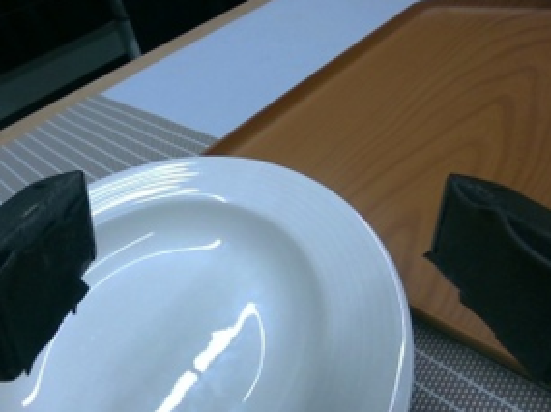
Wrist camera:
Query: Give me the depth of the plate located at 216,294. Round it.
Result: approximately 0.19 m
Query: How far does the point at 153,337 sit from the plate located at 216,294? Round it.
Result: approximately 0.04 m
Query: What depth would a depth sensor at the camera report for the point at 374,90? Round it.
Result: approximately 0.33 m
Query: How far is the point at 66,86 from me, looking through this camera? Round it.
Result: approximately 1.66 m
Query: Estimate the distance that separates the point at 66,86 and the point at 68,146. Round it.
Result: approximately 1.58 m
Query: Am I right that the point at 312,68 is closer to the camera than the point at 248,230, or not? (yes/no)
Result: no
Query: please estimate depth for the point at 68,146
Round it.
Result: approximately 0.34 m
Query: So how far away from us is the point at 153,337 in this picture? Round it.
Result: approximately 0.18 m
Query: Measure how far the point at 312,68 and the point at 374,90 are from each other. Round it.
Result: approximately 0.08 m
